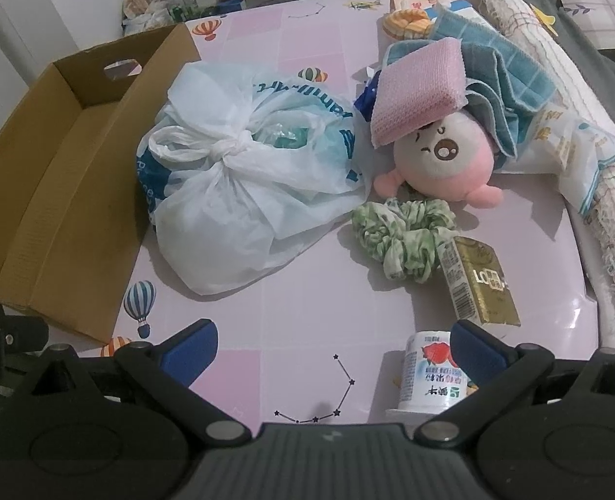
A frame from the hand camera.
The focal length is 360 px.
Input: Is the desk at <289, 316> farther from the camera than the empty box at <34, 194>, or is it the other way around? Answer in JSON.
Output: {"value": "empty box"}
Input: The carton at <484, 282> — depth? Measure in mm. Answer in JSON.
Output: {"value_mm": 251}
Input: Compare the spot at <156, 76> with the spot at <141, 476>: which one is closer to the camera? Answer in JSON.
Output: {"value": "spot at <141, 476>"}
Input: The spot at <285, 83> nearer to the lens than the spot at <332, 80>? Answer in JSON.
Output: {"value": true}
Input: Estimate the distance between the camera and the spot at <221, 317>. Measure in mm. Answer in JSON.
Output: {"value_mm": 301}
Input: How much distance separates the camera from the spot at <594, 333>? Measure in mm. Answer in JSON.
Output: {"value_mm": 239}
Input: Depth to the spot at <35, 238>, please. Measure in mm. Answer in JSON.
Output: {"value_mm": 354}
